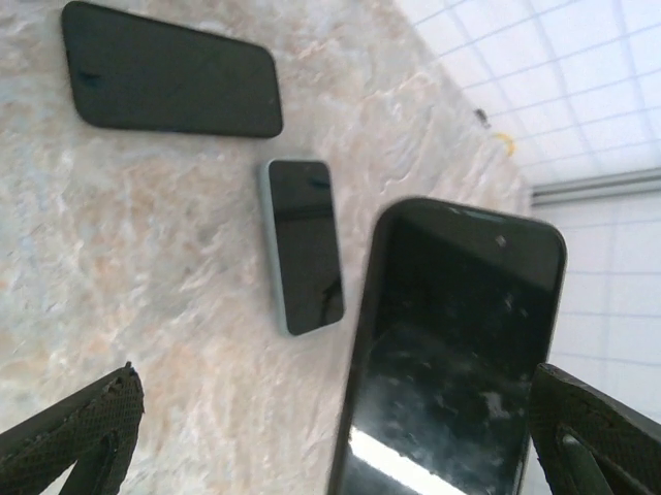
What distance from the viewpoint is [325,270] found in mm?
359

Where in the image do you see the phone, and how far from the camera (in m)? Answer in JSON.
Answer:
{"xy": [454, 352], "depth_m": 0.136}

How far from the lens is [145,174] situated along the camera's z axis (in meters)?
0.266

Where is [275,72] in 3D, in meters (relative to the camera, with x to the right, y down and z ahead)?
(-0.044, -0.145, 0.330)

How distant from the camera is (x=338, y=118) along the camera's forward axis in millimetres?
396

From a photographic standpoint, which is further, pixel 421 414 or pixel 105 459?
pixel 421 414

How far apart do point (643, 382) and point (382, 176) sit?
1.680 feet

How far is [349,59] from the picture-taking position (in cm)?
41.1

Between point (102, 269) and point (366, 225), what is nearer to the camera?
point (102, 269)

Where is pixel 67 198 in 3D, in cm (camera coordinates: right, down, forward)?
(-15.3, -3.0, 23.4)

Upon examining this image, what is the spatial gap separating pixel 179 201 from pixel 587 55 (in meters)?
0.522

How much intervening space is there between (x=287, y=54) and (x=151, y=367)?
0.277 meters

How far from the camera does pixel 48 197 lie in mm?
227

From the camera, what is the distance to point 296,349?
1.136ft

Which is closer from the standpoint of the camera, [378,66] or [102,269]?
[102,269]

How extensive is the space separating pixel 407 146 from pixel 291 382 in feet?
0.970

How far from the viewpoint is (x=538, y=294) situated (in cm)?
14.0

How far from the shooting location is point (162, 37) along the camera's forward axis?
268 mm
